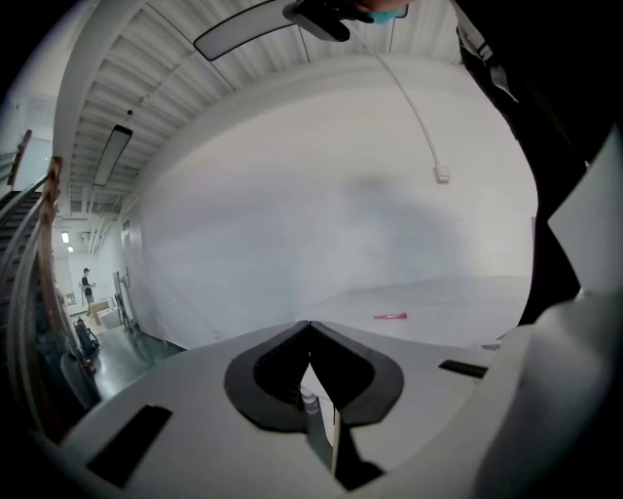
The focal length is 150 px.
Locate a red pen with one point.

<393, 316>

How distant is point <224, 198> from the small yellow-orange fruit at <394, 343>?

No small yellow-orange fruit in view, so I can't say.

